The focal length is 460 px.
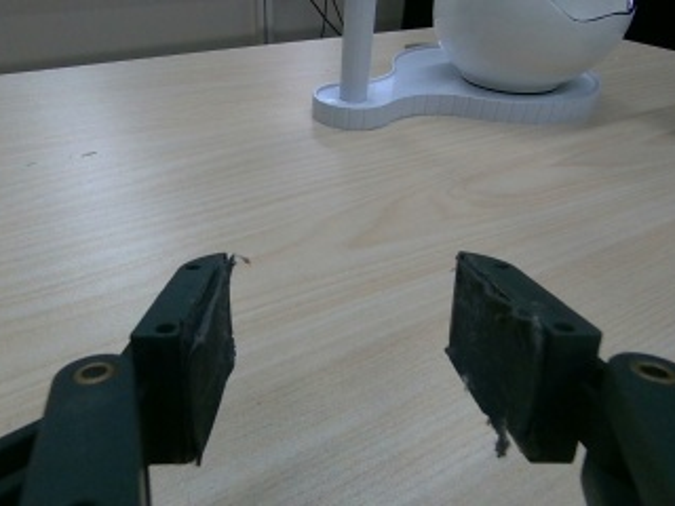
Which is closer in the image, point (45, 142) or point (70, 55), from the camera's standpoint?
point (45, 142)

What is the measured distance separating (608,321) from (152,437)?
0.175 m

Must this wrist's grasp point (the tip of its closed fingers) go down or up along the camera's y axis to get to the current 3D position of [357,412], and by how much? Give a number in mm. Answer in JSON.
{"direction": "down", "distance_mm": 42}

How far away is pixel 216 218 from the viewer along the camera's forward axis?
0.222 metres

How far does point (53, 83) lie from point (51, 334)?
0.305 metres

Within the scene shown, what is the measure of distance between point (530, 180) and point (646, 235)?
0.065m

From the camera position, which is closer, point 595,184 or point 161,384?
point 161,384

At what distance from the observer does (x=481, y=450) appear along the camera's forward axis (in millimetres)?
137

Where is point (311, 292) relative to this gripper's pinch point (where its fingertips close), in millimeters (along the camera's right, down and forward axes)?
(-13, 8, 71)

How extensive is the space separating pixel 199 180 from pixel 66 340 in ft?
0.395

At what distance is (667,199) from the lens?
265mm

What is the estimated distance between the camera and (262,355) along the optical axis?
0.519ft

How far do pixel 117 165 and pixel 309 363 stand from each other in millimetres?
180

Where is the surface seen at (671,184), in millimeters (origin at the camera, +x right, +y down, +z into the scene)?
(194, -40, 279)

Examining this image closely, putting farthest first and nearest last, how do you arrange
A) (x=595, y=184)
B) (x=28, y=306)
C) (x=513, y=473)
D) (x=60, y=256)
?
1. (x=595, y=184)
2. (x=60, y=256)
3. (x=28, y=306)
4. (x=513, y=473)

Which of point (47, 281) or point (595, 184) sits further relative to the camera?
point (595, 184)

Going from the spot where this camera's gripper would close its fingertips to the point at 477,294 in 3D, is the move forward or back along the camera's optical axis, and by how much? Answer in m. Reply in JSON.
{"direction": "back", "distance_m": 0.022}

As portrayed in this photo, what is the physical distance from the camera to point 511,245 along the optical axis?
0.219 m

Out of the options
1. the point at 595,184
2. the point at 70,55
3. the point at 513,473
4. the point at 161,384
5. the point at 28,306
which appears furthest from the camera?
the point at 70,55

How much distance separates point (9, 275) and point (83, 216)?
4.7cm

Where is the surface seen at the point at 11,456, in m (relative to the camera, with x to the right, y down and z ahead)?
(-0.045, 0.028, 0.059)

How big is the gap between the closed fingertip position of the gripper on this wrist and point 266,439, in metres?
0.056

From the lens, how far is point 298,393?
14.7cm

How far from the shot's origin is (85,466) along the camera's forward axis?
49mm

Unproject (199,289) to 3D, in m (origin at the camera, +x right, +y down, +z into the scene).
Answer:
(-0.026, 0.007, 0.083)

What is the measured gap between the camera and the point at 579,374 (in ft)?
0.237

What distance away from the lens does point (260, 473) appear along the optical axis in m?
0.126
